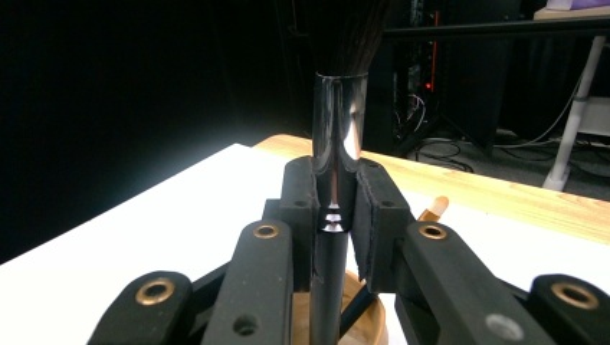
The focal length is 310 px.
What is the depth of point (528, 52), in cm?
143.9
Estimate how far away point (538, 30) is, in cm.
76.3
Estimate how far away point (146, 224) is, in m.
0.373
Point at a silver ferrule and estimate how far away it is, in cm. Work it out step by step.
Position in the image: (340, 97)
Endpoints: (334, 231), (340, 77)
Span in pixels = √((340 − 334)² + (231 − 77)²) = 154 px
Real span ≈ 4.2 cm
Depth = focal length × real span / span in pixels = 310 × 4.2 / 154 = 8.5 cm
